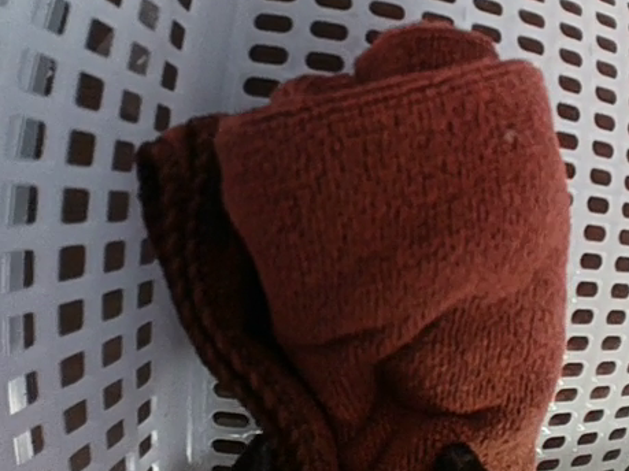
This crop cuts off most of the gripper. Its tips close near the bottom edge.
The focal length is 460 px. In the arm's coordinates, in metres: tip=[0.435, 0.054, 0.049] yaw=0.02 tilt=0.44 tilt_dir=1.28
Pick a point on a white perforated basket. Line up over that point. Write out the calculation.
White perforated basket: pixel (85, 13)
Where the gripper would land: (356, 457)
Gap right in the picture ≈ -0.051 m
Gap up in the picture ≈ 0.089 m
Picture right, in the arm's axes = (cos(yaw), sin(yaw)) = (cos(0.02), sin(0.02)) = (1.000, 0.020)
Picture up, in the arm's axes = (-sin(yaw), cos(yaw)) = (-0.020, 1.000)
Move = gap right × picture right + gap up × picture up = -0.051 × (1.000, 0.020) + 0.089 × (-0.020, 1.000) = (-0.053, 0.088) m
New position = tip + move = (0.435, 0.054) + (-0.053, 0.088) = (0.382, 0.142) m
Distance to move = √((-0.053)² + 0.088²) = 0.103 m
Lined up before moving (within 0.02 m)? 0.103 ≥ 0.02, so no
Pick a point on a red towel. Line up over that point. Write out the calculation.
Red towel: pixel (392, 196)
Where the gripper would land: (356, 457)
Gap right in the picture ≈ 0.003 m
Gap up in the picture ≈ 0.056 m
Picture right, in the arm's axes = (cos(yaw), sin(yaw)) = (cos(0.02), sin(0.02)) = (1.000, 0.020)
Picture up, in the arm's axes = (-sin(yaw), cos(yaw)) = (-0.020, 1.000)
Move = gap right × picture right + gap up × picture up = 0.003 × (1.000, 0.020) + 0.056 × (-0.020, 1.000) = (0.002, 0.056) m
New position = tip + move = (0.435, 0.054) + (0.002, 0.056) = (0.437, 0.110) m
Distance to move = √(0.002² + 0.056²) = 0.056 m
Lined up before moving (within 0.02 m)? 0.056 ≥ 0.02, so no
